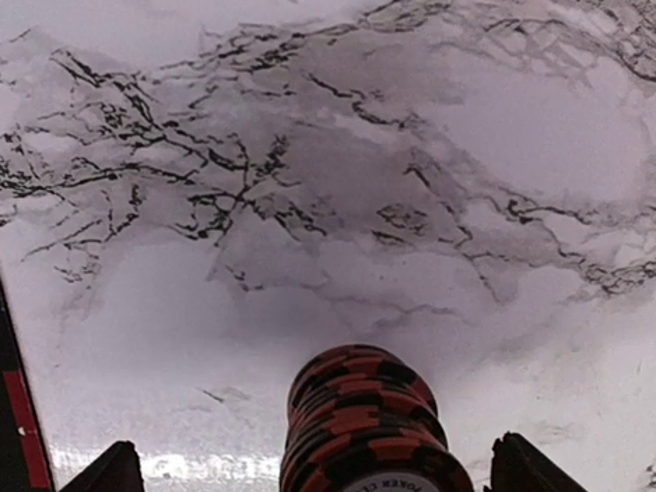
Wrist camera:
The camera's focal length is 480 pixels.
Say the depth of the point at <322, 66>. The depth is 130 millimeters.
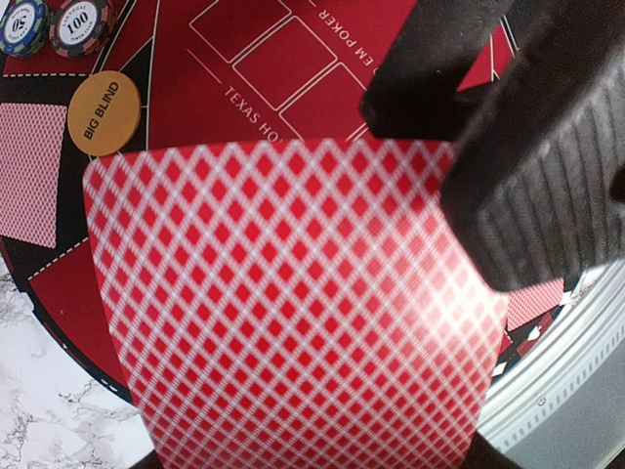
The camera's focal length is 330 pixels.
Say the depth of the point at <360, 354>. The depth is 47 millimeters.
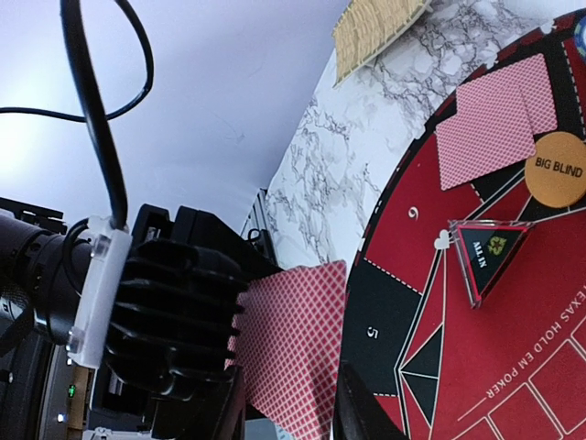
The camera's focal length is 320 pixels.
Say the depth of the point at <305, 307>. The depth is 120 millimeters.
